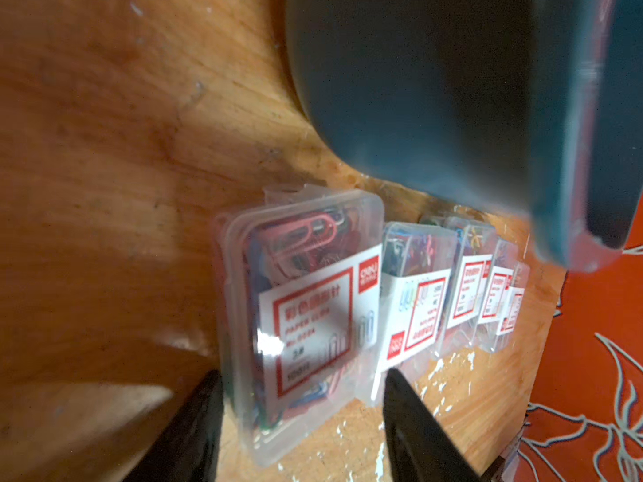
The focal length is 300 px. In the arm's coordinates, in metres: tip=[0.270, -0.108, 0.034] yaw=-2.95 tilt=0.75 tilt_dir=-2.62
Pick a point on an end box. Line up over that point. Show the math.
End box: pixel (299, 309)
Where the gripper would land: (302, 384)
Error right in the image ≈ -0.004 m
Error up in the image ≈ 0.028 m
Image right, in the arm's axes = (cos(yaw), sin(yaw)) = (cos(-2.95), sin(-2.95)) = (-0.982, -0.190)
Image up, in the arm's axes = (-sin(yaw), cos(yaw)) = (0.190, -0.982)
Move = error right * image right + error up * image up = -0.004 * (-0.982, -0.190) + 0.028 * (0.190, -0.982) = (0.009, -0.027) m
Target = tip + move = (0.270, -0.108) + (0.009, -0.027) = (0.279, -0.135) m
Length of the move = sqrt(0.009^2 + (-0.027)^2) = 0.028 m
Lined up to begin with (within 0.02 m)? 0.028 >= 0.02, so no
